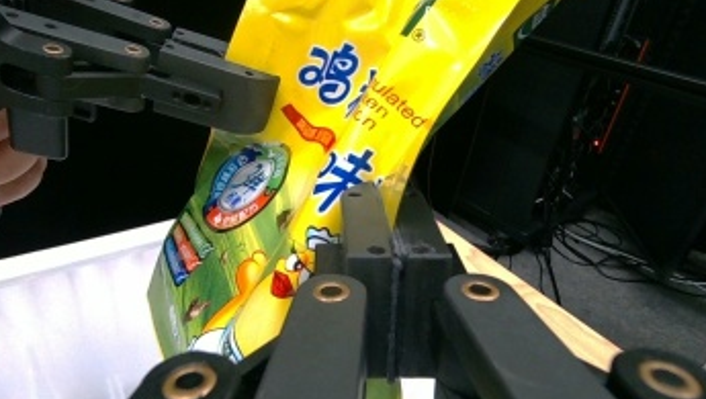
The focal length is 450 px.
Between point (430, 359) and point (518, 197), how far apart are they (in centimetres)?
145.1

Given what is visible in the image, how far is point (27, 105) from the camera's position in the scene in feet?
0.427

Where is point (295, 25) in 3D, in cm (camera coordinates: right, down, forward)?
(-2.0, -6.1, 15.4)

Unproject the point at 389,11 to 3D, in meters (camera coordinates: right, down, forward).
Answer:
(0.011, -0.054, 0.127)

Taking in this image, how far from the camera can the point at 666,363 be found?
0.187 ft

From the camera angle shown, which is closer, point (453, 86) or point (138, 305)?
point (453, 86)

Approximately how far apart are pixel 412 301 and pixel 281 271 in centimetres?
5.4

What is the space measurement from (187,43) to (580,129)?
5.111ft

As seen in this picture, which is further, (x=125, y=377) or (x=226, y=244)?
(x=125, y=377)

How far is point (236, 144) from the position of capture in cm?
18.1

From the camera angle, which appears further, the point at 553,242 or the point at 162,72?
the point at 553,242

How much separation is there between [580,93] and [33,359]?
1.407 meters

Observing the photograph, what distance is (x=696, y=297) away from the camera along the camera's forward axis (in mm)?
1466

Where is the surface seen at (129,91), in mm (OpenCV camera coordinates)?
(-72, -35, 140)

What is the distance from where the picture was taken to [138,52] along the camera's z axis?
137 mm

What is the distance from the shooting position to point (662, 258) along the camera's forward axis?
133.2cm

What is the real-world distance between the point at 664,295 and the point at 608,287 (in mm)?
183

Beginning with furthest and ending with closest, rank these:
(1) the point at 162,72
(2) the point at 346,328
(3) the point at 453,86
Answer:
(1) the point at 162,72
(3) the point at 453,86
(2) the point at 346,328

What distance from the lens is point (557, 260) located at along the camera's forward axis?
60.10 inches

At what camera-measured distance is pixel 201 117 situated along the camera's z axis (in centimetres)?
15.3

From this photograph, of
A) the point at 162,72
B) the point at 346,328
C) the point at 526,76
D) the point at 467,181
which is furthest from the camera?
the point at 467,181

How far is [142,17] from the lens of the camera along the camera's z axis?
0.151m

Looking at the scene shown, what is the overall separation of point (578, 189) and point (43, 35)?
5.887 feet
